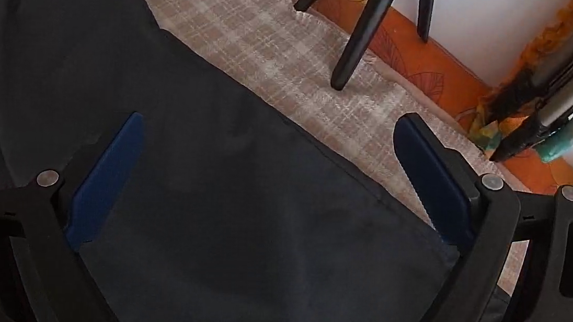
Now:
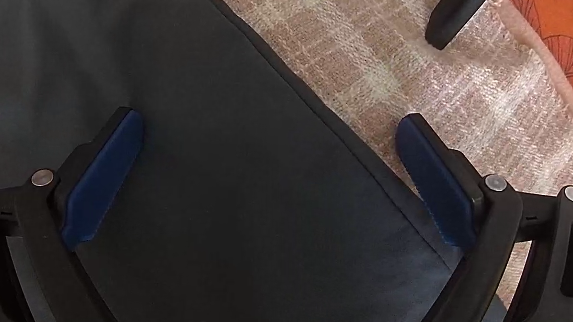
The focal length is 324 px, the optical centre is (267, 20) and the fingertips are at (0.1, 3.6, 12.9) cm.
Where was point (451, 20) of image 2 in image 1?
[342, 74]
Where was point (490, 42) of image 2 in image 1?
[368, 83]
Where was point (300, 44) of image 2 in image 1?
[269, 95]
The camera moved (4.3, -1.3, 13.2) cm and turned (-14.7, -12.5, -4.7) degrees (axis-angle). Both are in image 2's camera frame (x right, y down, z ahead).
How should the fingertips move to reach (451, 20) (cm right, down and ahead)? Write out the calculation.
Match in image 1: (342, 74)
Lens distortion: too large to triangulate
Estimated depth ≈ 11.7 cm
Right of the camera ≈ 7.6 cm
Down from the camera ≈ 0.0 cm
Offset = (right, down, depth) - fingertips = (7.6, 0.0, 11.7) - (0.1, 3.6, 12.9) = (7.5, -3.6, -1.2) cm
Between the fingers? no
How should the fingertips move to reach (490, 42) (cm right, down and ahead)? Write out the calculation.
Match in image 1: (368, 83)
Lens distortion: too large to triangulate
Estimated depth ≈ 12.4 cm
Right of the camera ≈ 10.3 cm
Down from the camera ≈ 1.0 cm
Offset = (right, down, depth) - fingertips = (10.3, 1.0, 12.4) - (0.1, 3.6, 12.9) = (10.2, -2.6, -0.5) cm
Between the fingers? no
